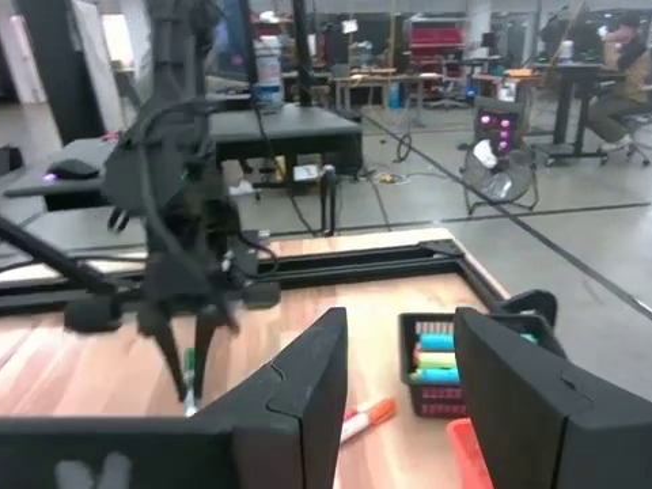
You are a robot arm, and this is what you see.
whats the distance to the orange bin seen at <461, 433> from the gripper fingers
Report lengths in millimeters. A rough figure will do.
Around 264 millimetres to the orange bin.
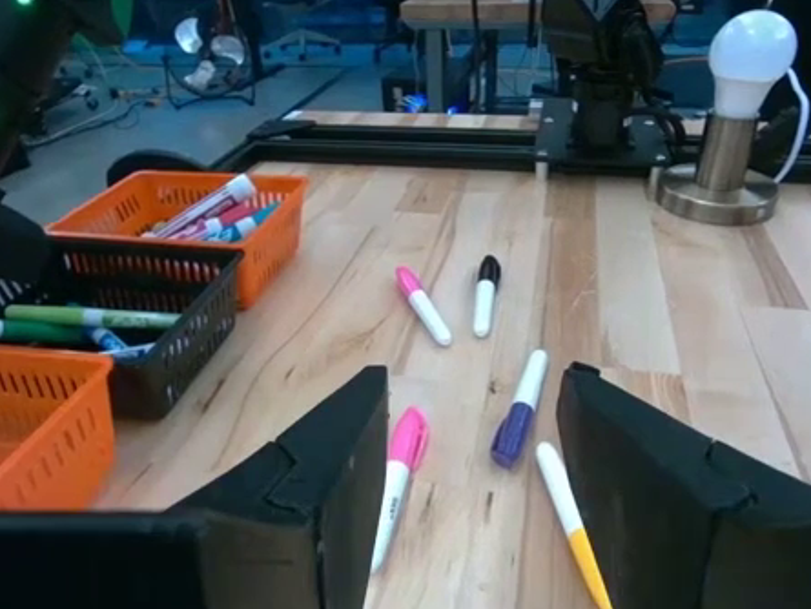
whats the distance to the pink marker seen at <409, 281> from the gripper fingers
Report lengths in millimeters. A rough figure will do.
Around 298 millimetres to the pink marker seen at <409, 281>.
